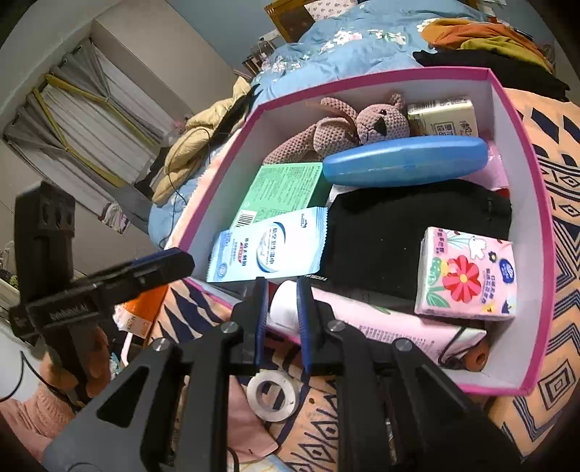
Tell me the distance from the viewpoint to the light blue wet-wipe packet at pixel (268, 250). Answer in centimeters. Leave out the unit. 18.9
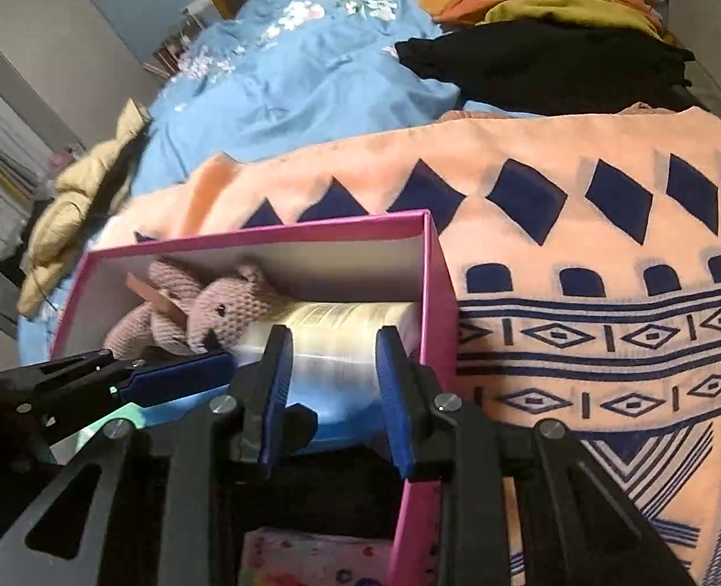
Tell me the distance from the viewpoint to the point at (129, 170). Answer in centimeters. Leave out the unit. 63.1
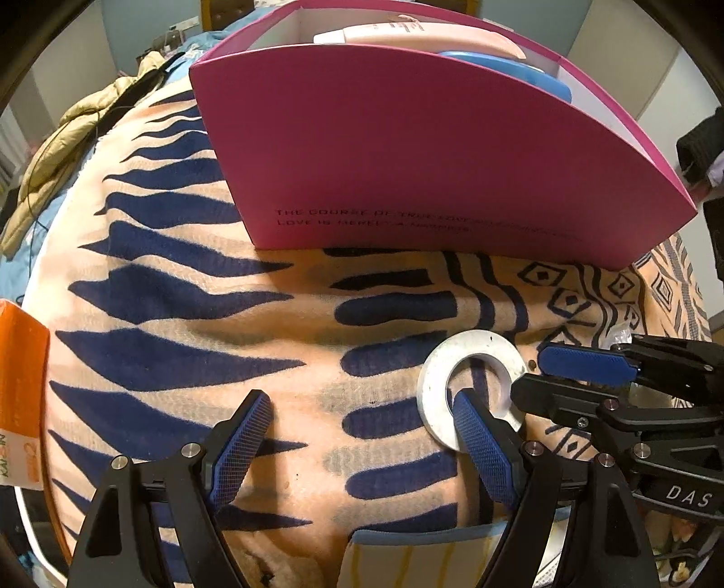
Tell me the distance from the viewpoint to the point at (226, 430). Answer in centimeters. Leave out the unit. 7.8
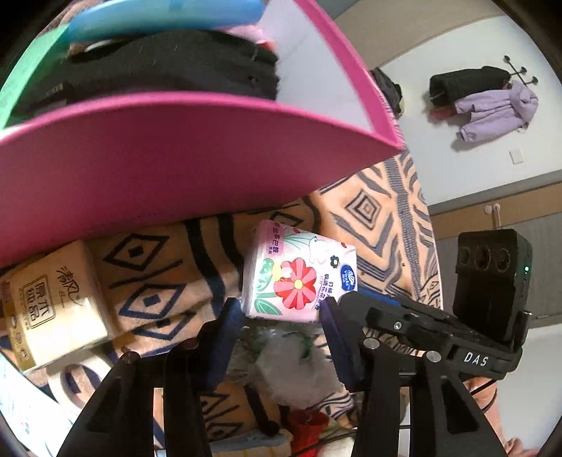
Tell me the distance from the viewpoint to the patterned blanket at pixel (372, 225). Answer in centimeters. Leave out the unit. 23.5
